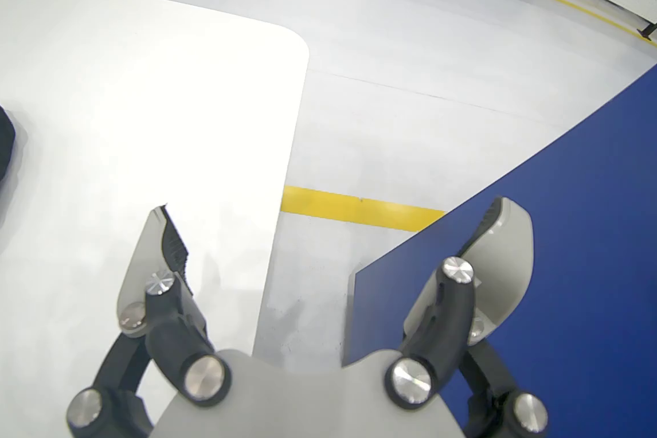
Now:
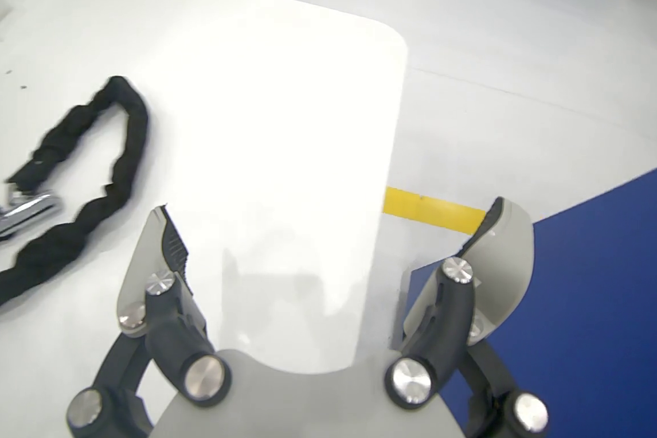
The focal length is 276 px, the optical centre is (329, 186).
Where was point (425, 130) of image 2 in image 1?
[360, 136]
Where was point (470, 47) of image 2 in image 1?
[397, 55]
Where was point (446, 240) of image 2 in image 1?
[389, 240]
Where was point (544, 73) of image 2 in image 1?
[465, 77]
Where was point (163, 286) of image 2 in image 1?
on the gripper
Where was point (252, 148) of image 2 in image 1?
[133, 158]
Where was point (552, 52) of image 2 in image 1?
[471, 58]
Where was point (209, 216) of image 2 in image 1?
[79, 236]
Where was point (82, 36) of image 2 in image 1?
out of view
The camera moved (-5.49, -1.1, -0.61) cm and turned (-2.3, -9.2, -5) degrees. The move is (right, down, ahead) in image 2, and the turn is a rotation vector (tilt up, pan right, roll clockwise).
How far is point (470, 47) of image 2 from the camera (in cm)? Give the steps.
Match in image 1: (397, 55)
Lens distortion: small
Corrected for the turn = (397, 55) rotated by (2.3, 9.2, 5) degrees = (461, 42)
Parallax in x = 461 - 470 = -9 px, too small to triangulate
Depth by eye: about 133.6 cm
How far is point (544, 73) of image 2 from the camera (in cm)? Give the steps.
Match in image 1: (465, 77)
Lens distortion: too large to triangulate
Depth by eye: about 132.6 cm
